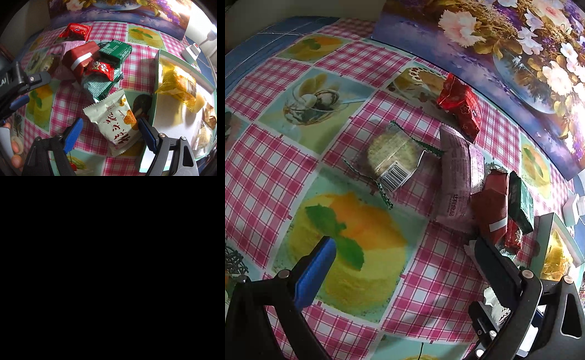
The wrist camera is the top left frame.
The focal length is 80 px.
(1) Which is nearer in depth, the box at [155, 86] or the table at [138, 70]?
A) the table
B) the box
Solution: B)
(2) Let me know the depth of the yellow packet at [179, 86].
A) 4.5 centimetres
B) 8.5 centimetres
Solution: B)
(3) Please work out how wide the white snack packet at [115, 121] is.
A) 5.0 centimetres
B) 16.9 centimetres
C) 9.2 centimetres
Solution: A)
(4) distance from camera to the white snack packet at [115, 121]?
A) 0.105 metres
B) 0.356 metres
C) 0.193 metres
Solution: A)
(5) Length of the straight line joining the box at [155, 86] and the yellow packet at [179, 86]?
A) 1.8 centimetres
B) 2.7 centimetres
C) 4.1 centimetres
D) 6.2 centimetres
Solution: C)
